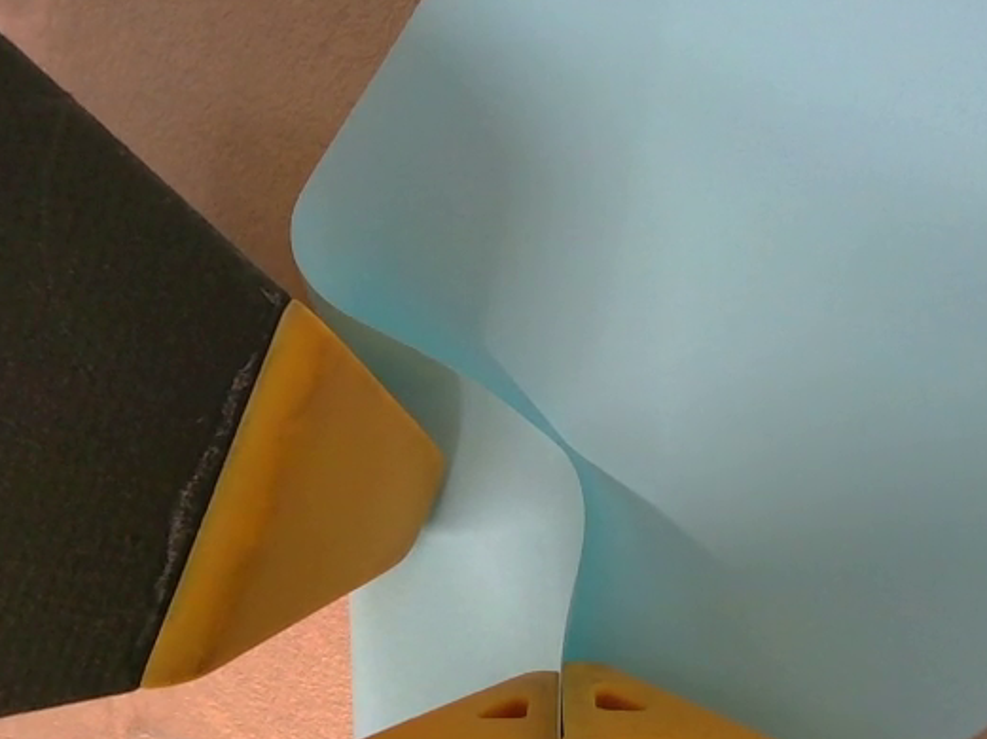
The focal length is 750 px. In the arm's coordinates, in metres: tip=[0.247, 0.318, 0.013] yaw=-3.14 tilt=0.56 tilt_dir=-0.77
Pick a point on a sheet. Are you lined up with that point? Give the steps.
Sheet: at (811, 324)
Spot straight below the gripper: (571, 697)
Offset right in the picture ≈ 0.028 m
Offset up in the picture ≈ 0.047 m
Picture right, in the arm's axes = (cos(yaw), sin(yaw)) = (cos(-3.14), sin(-3.14)) = (-1.000, -0.002)
Picture up, in the arm's axes = (-sin(yaw), cos(yaw)) = (0.002, -1.000)
Move = offset right × picture right + offset up × picture up = 0.028 × (-1.000, -0.002) + 0.047 × (0.002, -1.000) = (-0.028, -0.047) m
Target = tip + move = (0.247, 0.318) + (-0.028, -0.047) = (0.219, 0.271) m
Length of the move = √((-0.028)² + (-0.047)²) = 0.055 m
Lined up (within 0.02 m)? 0.055 ≥ 0.02, so no
